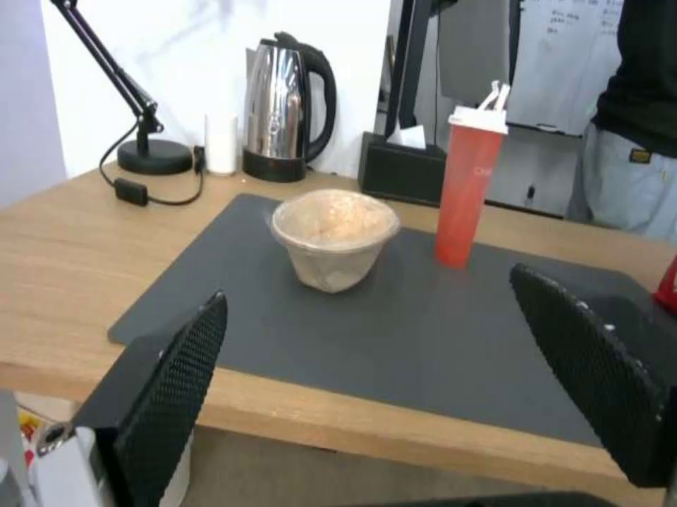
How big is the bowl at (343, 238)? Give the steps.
Physical size ≈ 13.6 cm
Edges: (316, 191), (364, 276)
Size in the image = √((364 − 316)² + (276 − 191)²) = 98 px
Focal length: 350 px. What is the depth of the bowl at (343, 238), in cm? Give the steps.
Distance = focal length × physical size / size in the image = 350 × 13.6 / 98 = 48.6 cm
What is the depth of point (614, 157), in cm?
109.5
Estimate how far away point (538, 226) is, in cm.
83.5
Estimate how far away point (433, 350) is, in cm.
39.5
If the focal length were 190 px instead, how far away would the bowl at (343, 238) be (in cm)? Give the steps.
Distance = focal length × physical size / size in the image = 190 × 13.6 / 98 = 26.4 cm
